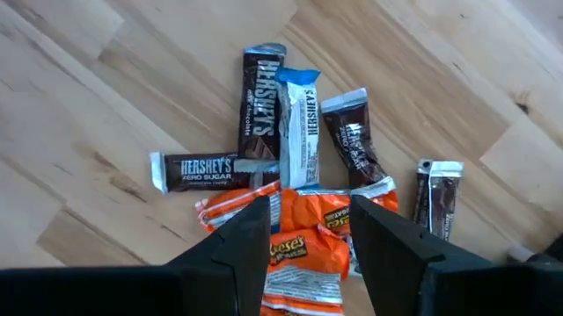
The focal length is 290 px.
The lateral move that lines the hand up with the white-blue bar at x=299, y=132 is 0.3 centimetres left.
The axial distance from the jaws to the white-blue bar at x=299, y=132 is 8.6 centimetres.
In the gripper's frame, the white-blue bar at x=299, y=132 sits relative to its pointing line, up or down, at 0.5 centimetres up.
